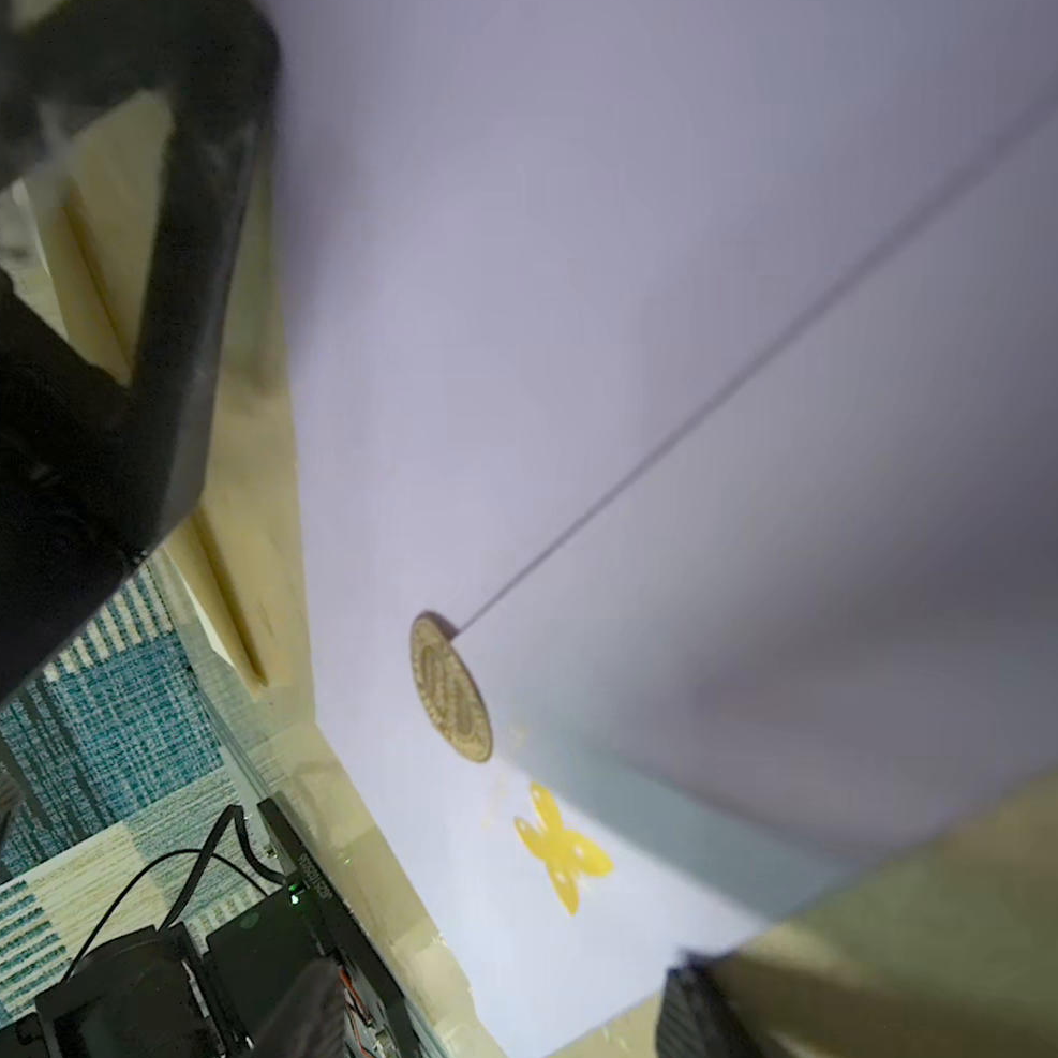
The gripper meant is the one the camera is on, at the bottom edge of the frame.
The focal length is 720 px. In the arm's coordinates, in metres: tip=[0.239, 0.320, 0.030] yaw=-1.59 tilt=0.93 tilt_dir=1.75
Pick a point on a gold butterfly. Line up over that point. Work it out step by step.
Gold butterfly: at (568, 853)
Where the gripper would land: (628, 916)
Error right in the picture ≈ -0.013 m
Error up in the picture ≈ 0.001 m
Picture right, in the arm's axes = (cos(yaw), sin(yaw)) = (cos(-1.59), sin(-1.59)) = (-0.019, -1.000)
Picture up, in the arm's axes = (-sin(yaw), cos(yaw)) = (1.000, -0.019)
Move = error right * picture right + error up * picture up = -0.013 * (-0.019, -1.000) + 0.001 * (1.000, -0.019) = (0.001, 0.013) m
Target = tip + move = (0.239, 0.320) + (0.001, 0.013) = (0.240, 0.333) m
Distance to move = sqrt(0.001^2 + 0.013^2) = 0.013 m
Already lined up (within 0.02 m)? 0.013 < 0.02, so yes
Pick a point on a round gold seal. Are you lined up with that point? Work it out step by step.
Round gold seal: at (447, 687)
Where the gripper would land: (628, 916)
Error right in the picture ≈ -0.045 m
Error up in the picture ≈ 0.011 m
Picture right, in the arm's axes = (cos(yaw), sin(yaw)) = (cos(-1.59), sin(-1.59)) = (-0.019, -1.000)
Picture up, in the arm's axes = (-sin(yaw), cos(yaw)) = (1.000, -0.019)
Move = error right * picture right + error up * picture up = -0.045 * (-0.019, -1.000) + 0.011 * (1.000, -0.019) = (0.012, 0.045) m
Target = tip + move = (0.239, 0.320) + (0.012, 0.045) = (0.251, 0.365) m
Distance to move = sqrt(0.012^2 + 0.045^2) = 0.047 m
Lined up (within 0.02 m)? 0.047 >= 0.02, so no
